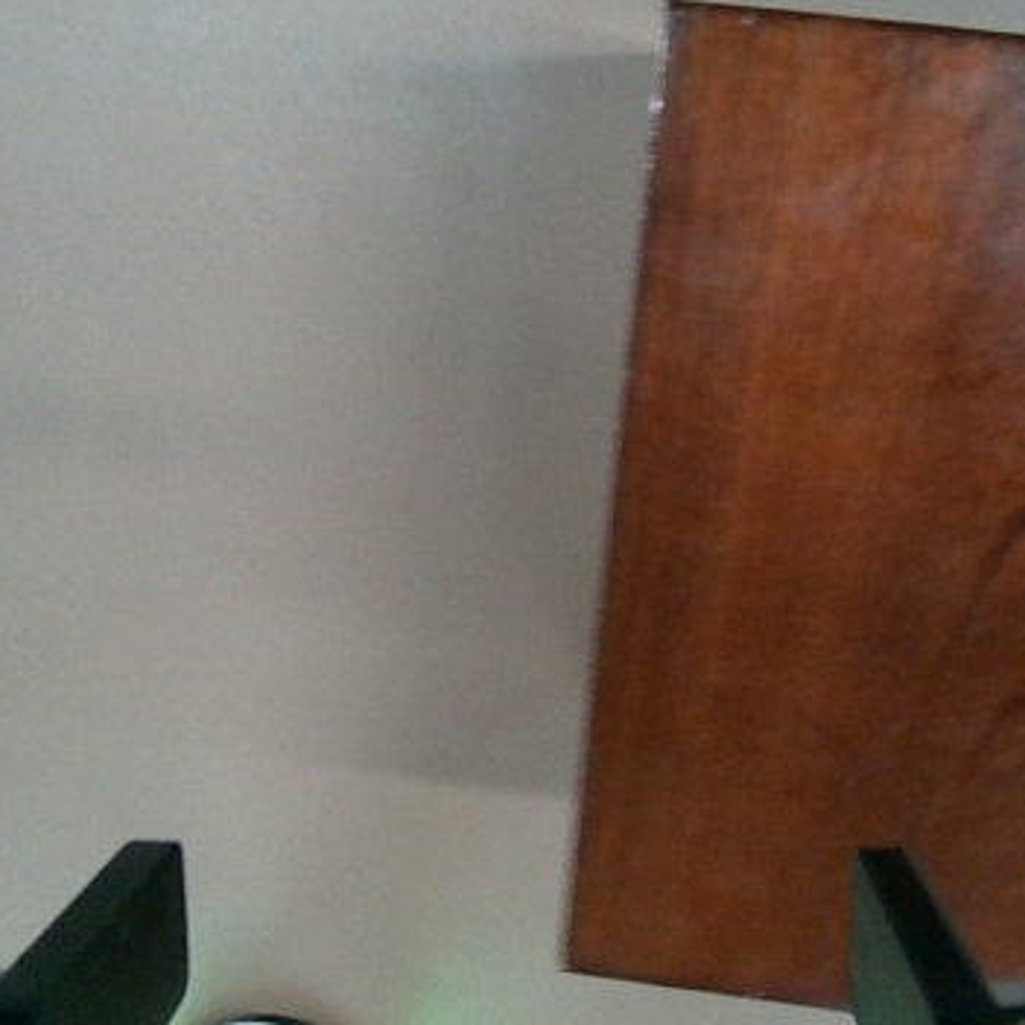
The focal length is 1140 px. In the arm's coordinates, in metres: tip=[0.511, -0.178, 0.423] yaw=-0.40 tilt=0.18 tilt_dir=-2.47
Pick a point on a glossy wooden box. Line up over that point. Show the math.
Glossy wooden box: at (1020, 527)
Where the gripper would land: (614, 501)
Error right in the image ≈ 0.131 m
Error up in the image ≈ -0.007 m
Image right, in the arm's axes = (cos(yaw), sin(yaw)) = (cos(-0.40), sin(-0.40)) = (0.921, -0.389)
Image up, in the arm's axes = (-sin(yaw), cos(yaw)) = (0.389, 0.921)
Move = error right * image right + error up * image up = 0.131 * (0.921, -0.389) + (-0.007) * (0.389, 0.921) = (0.118, -0.057) m
Target = tip + move = (0.511, -0.178) + (0.118, -0.057) = (0.629, -0.235) m
Distance to move = sqrt(0.118^2 + (-0.057)^2) = 0.131 m
Lined up before moving (within 0.02 m)? 0.131 >= 0.02, so no
